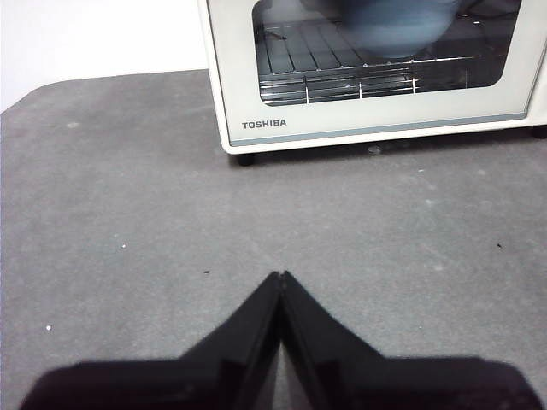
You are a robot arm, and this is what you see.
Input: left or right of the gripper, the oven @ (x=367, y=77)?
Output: right
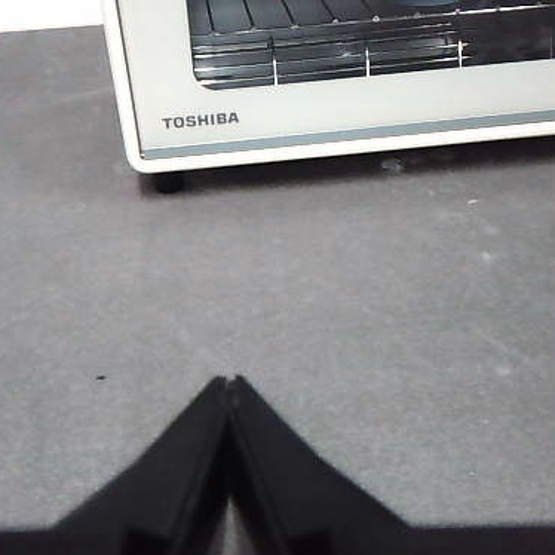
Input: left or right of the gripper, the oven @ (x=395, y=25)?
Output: right
